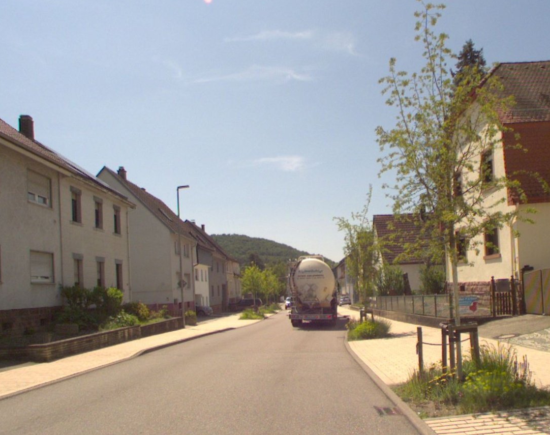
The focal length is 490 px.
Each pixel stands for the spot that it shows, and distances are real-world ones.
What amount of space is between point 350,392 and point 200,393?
2570mm

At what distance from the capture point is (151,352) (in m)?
16.2

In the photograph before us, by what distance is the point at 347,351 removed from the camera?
1452cm

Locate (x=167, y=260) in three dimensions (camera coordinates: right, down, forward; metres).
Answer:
(-8.31, 3.48, 39.21)

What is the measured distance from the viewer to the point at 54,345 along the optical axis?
13896 millimetres

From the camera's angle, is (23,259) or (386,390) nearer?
(386,390)

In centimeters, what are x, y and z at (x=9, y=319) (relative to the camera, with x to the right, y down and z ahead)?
(-928, 361, 1749)

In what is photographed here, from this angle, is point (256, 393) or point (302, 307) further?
point (302, 307)

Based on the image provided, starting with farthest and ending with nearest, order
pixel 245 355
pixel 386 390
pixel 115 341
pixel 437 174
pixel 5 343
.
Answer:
pixel 115 341
pixel 5 343
pixel 245 355
pixel 386 390
pixel 437 174

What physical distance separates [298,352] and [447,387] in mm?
8356

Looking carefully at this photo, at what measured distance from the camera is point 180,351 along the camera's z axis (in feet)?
53.2

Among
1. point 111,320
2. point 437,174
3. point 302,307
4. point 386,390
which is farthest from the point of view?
point 302,307

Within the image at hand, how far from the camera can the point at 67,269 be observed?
2199cm

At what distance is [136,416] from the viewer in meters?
6.58

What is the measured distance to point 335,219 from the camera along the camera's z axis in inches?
812

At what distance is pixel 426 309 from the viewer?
21.0m

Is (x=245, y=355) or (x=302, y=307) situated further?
(x=302, y=307)

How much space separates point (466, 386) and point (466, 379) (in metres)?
0.10

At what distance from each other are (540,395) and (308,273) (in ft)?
64.5

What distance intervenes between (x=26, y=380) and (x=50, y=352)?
140 inches

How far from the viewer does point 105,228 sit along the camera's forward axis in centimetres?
2672

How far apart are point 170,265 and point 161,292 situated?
2234mm

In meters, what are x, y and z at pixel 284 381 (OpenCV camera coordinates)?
(0.19, 3.13, 9.14)
